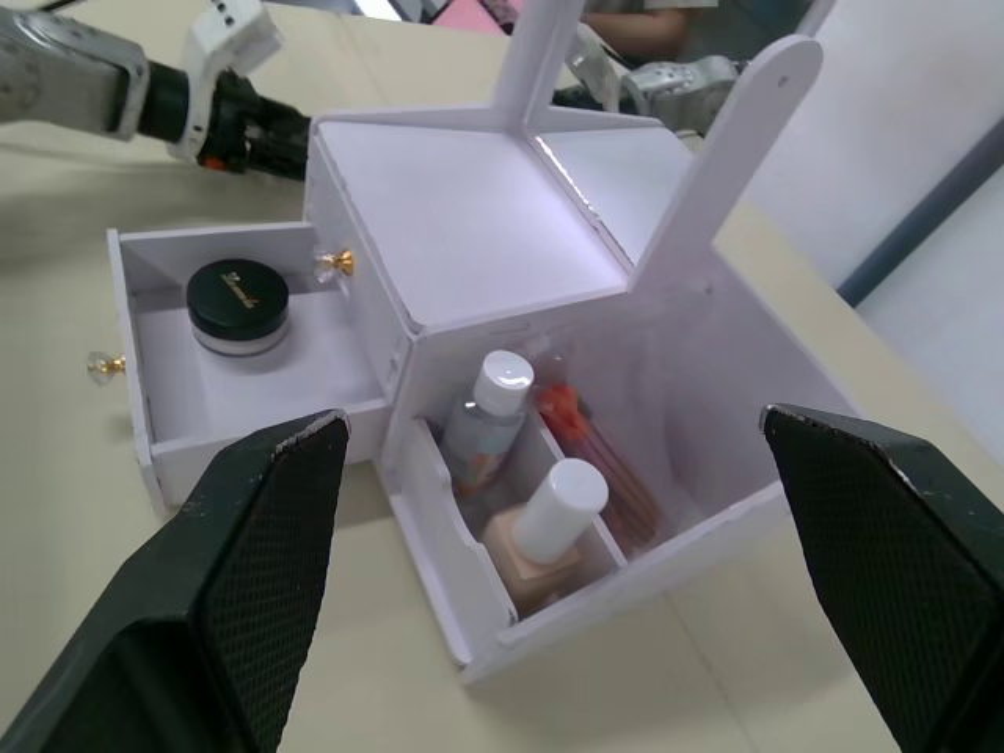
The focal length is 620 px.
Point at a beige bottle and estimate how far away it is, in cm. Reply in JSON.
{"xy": [527, 540], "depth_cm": 25.1}
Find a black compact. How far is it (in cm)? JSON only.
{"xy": [236, 297], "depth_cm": 33.8}
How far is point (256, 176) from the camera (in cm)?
47.0
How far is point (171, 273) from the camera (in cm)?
35.2
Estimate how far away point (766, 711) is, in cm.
32.9
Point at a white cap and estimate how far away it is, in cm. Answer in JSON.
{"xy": [562, 509], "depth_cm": 23.0}
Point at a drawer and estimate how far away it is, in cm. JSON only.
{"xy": [196, 400], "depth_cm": 33.9}
